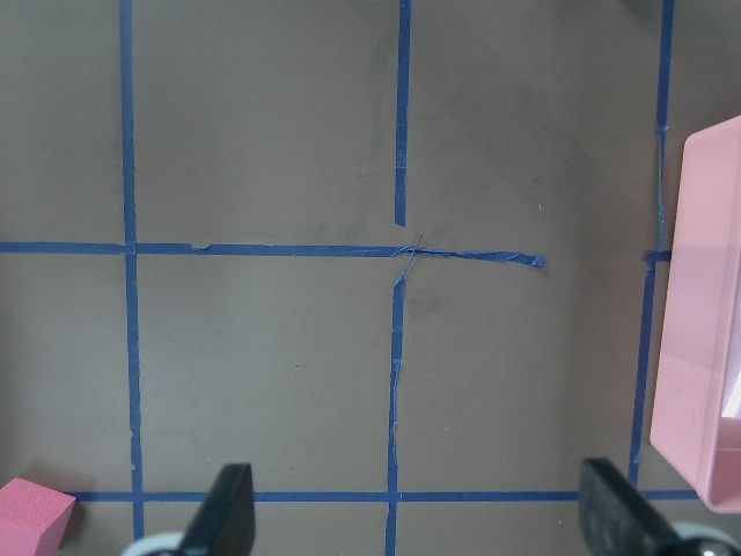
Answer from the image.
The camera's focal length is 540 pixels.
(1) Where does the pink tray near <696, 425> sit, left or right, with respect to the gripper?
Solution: I'm going with right.
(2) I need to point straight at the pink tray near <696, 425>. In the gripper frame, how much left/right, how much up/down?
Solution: Shift 0.252 m to the right and 0.091 m down.
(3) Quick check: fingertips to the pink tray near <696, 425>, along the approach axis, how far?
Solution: Approx. 0.275 m.
